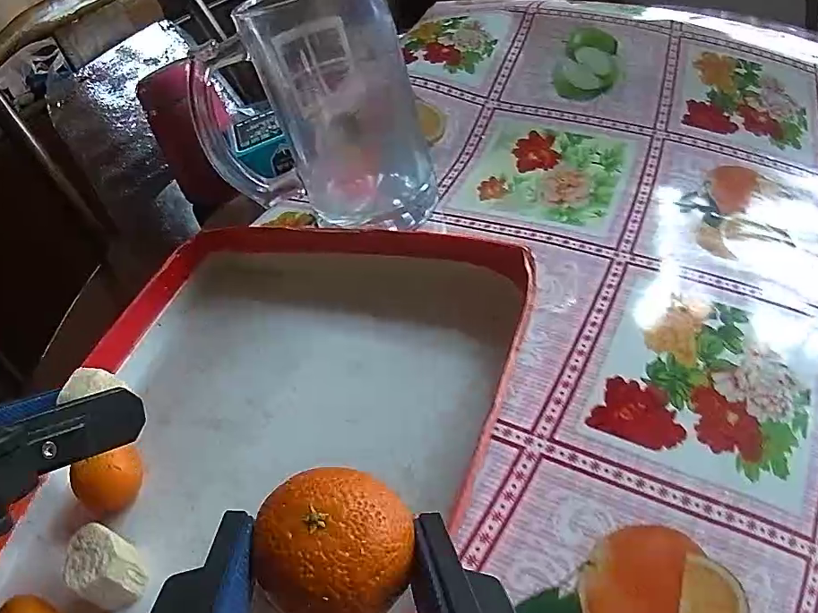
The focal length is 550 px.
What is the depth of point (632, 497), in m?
0.18
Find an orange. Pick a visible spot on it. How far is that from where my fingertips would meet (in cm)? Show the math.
Where the fingertips would meet: at (333, 536), depth ≈ 12.9 cm
Orange: at (331, 558), depth ≈ 10.4 cm
Forward = object depth − fingertip depth = 10.4 − 12.9 = -2.5 cm
Right of the fingertips ≈ 0.0 cm
Down from the fingertips ≈ -0.2 cm
Distance = √(forward² + right² + down²) = √((-2.5)² + 0.0² + (-0.2)²) = 2.5 cm
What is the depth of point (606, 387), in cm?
20.8
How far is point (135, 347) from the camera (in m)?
0.30
